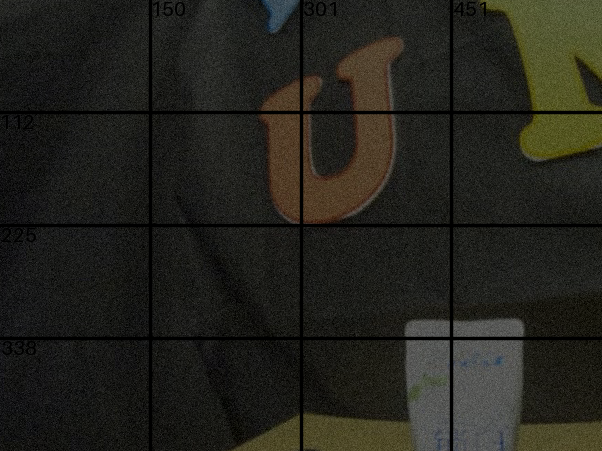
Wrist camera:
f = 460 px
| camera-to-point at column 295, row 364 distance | 733 mm. |
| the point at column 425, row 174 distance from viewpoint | 557 mm. |
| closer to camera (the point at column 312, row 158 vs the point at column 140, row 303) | The point at column 312, row 158. |
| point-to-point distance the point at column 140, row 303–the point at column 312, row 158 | 543 mm. |
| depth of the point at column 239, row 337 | 864 mm. |
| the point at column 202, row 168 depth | 964 mm. |
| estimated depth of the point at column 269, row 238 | 809 mm. |
